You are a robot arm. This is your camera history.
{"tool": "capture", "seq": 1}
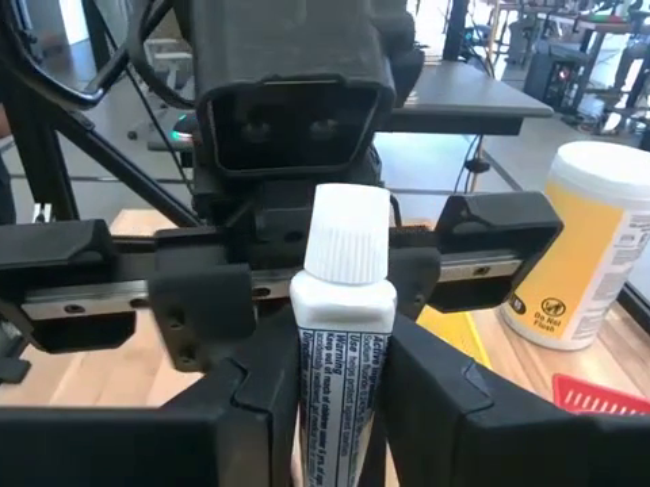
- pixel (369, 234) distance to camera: 9 cm
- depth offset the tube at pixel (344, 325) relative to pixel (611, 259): -36 cm
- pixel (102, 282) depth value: 14 cm
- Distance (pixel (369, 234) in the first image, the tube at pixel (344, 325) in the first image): 2 cm
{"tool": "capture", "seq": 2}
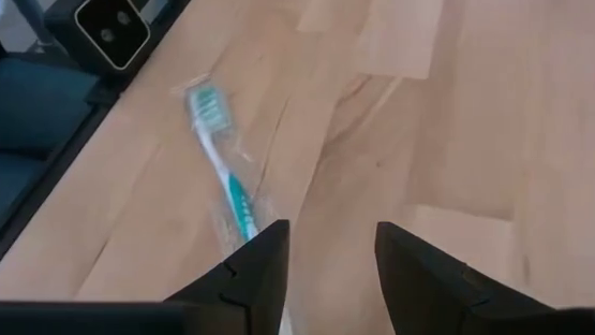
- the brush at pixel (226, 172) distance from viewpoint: 19 cm
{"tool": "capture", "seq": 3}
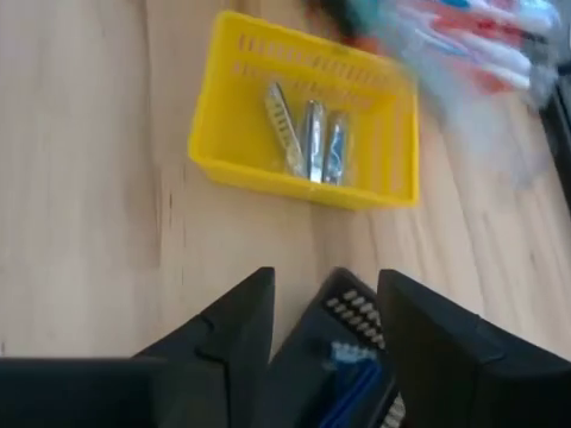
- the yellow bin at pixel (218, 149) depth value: 29 cm
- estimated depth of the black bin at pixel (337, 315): 27 cm
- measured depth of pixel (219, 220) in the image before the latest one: 17 cm
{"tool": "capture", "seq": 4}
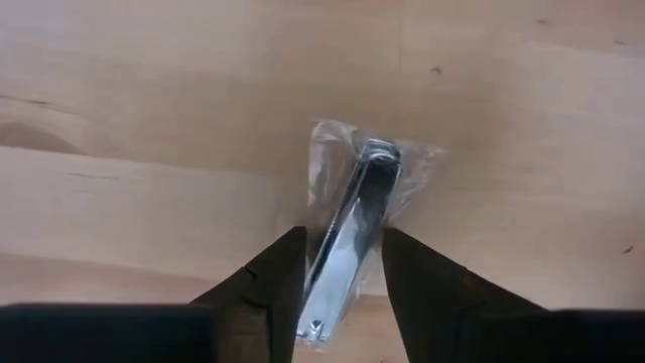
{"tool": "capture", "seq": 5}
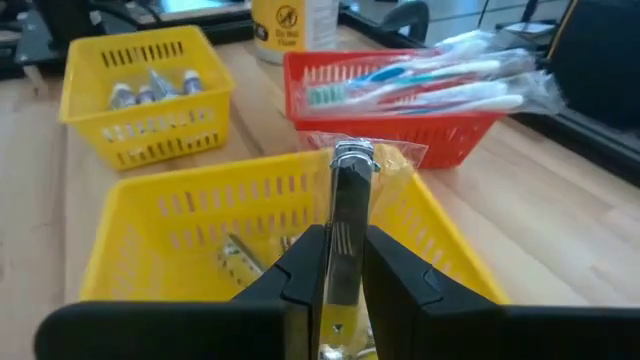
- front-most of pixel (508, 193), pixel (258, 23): pixel (508, 193)
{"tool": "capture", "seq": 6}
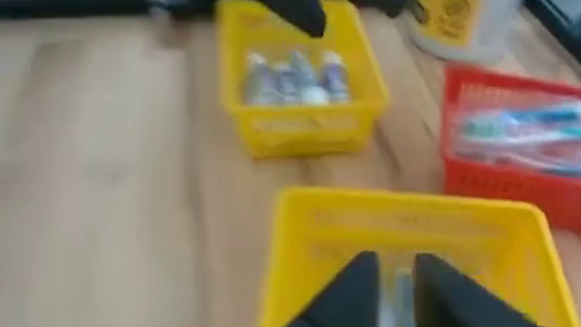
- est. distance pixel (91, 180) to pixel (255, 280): 14 cm
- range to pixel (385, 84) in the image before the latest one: 26 cm
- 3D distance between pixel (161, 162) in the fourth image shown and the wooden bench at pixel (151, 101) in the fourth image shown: 2 cm
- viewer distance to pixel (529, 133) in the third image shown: 39 cm
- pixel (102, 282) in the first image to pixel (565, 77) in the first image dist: 508 cm
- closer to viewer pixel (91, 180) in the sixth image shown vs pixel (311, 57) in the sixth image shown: pixel (91, 180) in the sixth image shown
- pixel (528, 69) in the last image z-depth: 49 cm
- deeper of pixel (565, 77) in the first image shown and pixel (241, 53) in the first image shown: pixel (565, 77) in the first image shown
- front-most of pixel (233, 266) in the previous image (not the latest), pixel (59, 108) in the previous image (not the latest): pixel (233, 266) in the previous image (not the latest)
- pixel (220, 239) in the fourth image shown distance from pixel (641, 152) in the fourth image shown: 14 cm
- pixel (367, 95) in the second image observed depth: 20 cm
